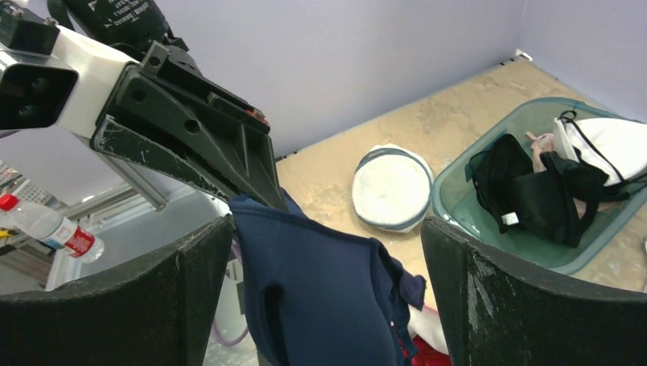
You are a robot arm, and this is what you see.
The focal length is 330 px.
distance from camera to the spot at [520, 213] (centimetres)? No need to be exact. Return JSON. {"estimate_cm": 51}
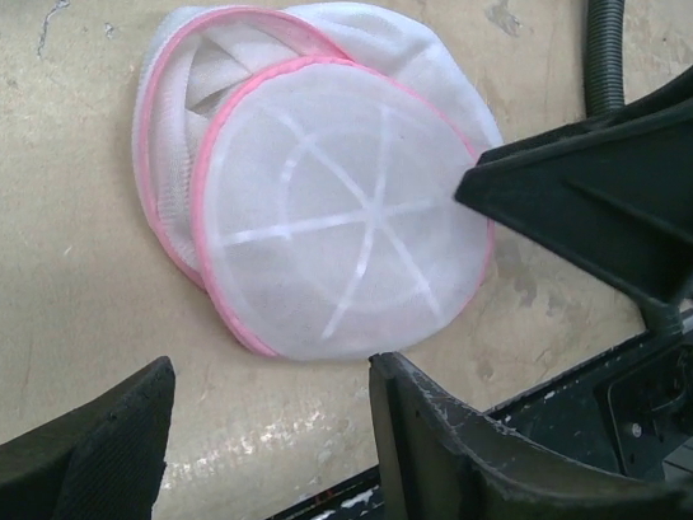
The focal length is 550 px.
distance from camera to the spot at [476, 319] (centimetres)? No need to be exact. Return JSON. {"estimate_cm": 34}
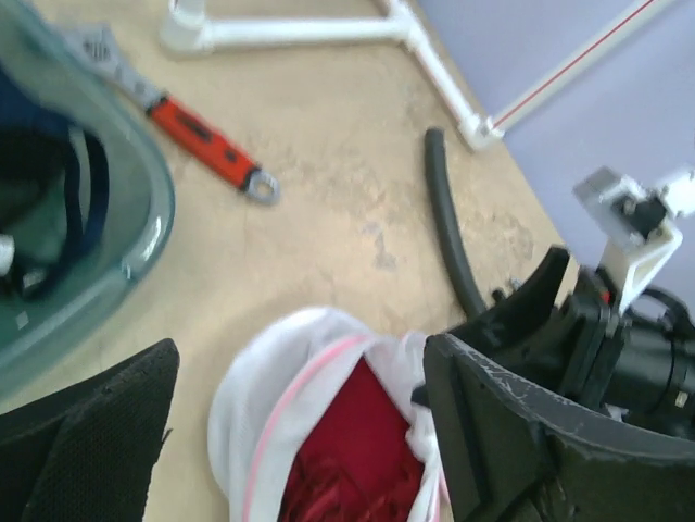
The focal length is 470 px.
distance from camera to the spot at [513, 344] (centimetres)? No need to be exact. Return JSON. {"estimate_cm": 33}
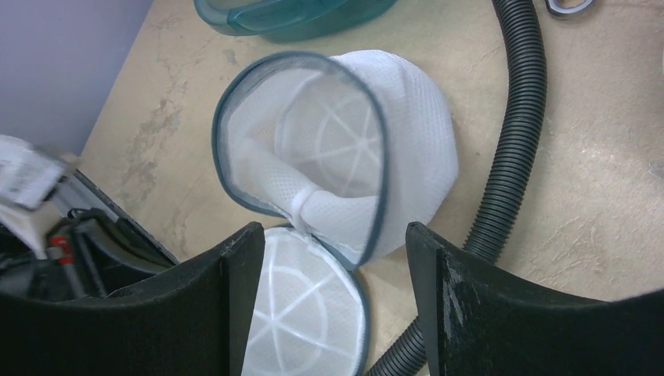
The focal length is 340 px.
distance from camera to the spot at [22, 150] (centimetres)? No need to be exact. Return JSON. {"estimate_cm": 22}
